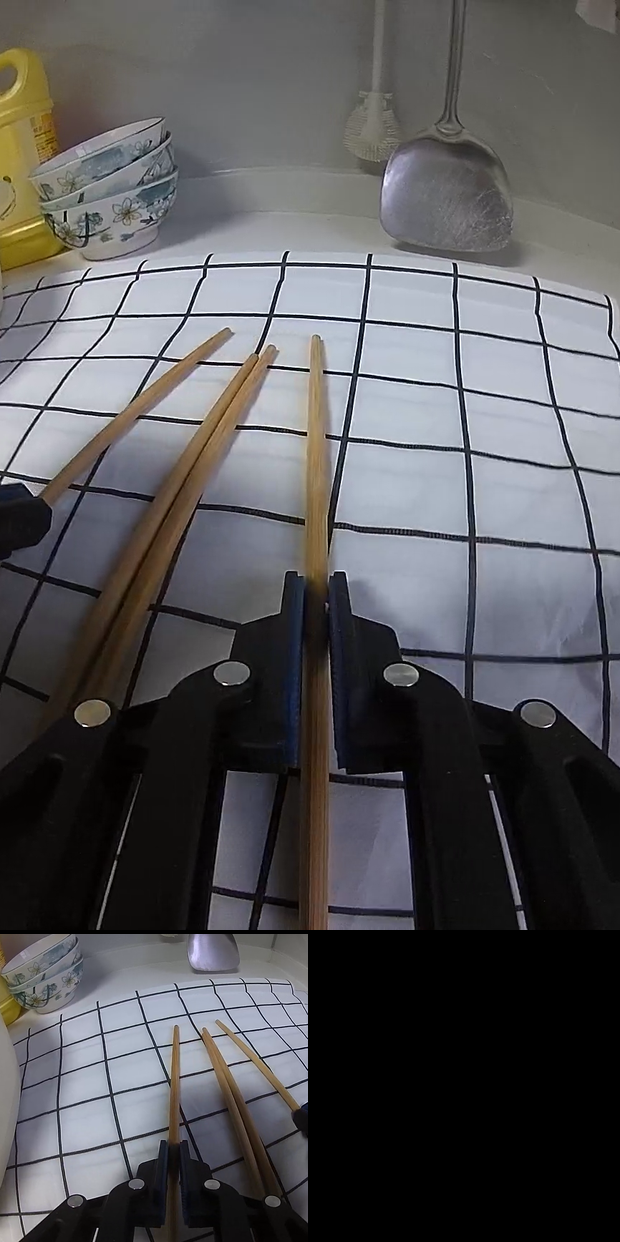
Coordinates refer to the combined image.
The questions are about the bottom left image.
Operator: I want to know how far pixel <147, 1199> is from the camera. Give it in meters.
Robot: About 0.068 m from the camera.
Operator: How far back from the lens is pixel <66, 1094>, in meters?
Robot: It's 0.157 m away.
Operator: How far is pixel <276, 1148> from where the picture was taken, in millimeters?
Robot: Depth: 119 mm.
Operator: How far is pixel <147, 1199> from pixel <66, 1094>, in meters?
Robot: Straight line: 0.120 m.
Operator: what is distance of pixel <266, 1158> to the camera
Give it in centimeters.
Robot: About 11.3 cm from the camera.
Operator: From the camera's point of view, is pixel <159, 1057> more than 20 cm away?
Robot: no
